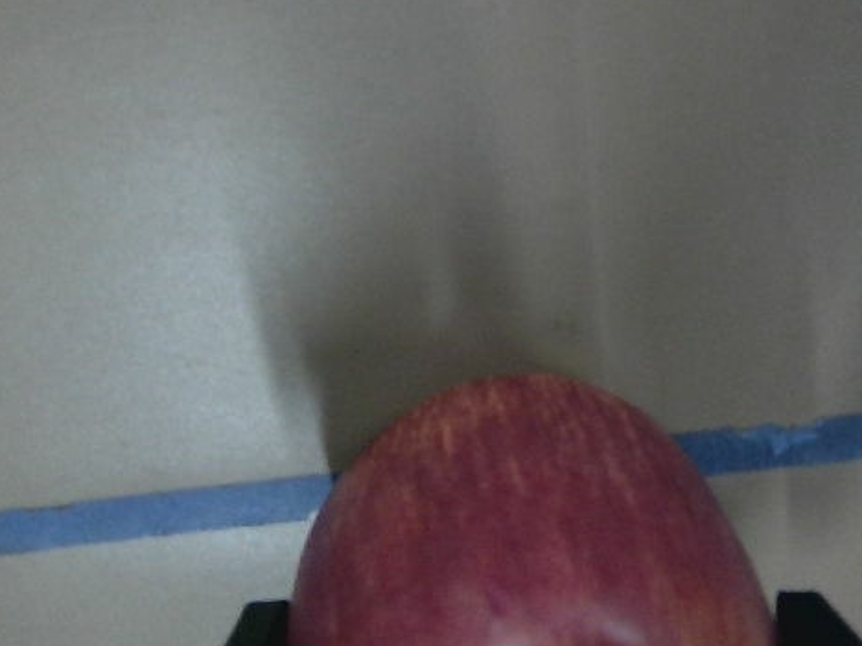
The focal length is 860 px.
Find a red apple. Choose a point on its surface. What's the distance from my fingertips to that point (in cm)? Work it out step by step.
Where the fingertips would meet: at (529, 621), depth ≈ 16.0 cm
Red apple: at (525, 580), depth ≈ 12.9 cm
Ahead = object depth - fingertip depth = 12.9 - 16.0 = -3.1 cm
Right of the fingertips ≈ -0.3 cm
Down from the fingertips ≈ -1.7 cm
Distance = sqrt(ahead^2 + right^2 + down^2) = sqrt((-3.1)^2 + (-0.3)^2 + (-1.7)^2) = 3.5 cm
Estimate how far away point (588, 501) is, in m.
0.137
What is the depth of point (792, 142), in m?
0.139
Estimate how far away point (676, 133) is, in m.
0.138
